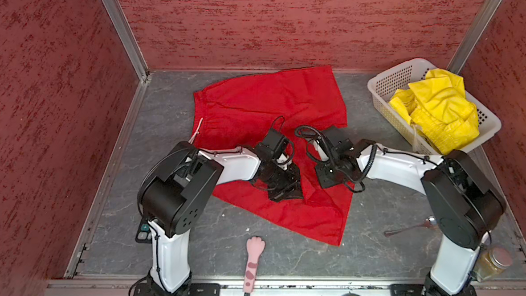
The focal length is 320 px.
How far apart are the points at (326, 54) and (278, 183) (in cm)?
56.7
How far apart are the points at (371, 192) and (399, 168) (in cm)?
37.3
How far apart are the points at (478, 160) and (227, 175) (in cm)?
84.3
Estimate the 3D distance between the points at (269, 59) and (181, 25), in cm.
33.6
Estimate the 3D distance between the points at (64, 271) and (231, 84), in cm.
69.9
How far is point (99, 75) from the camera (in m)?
0.98
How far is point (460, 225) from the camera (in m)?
0.50
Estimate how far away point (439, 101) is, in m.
0.99
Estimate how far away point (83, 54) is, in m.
0.91
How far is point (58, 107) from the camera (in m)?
0.80
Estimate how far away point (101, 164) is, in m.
1.00
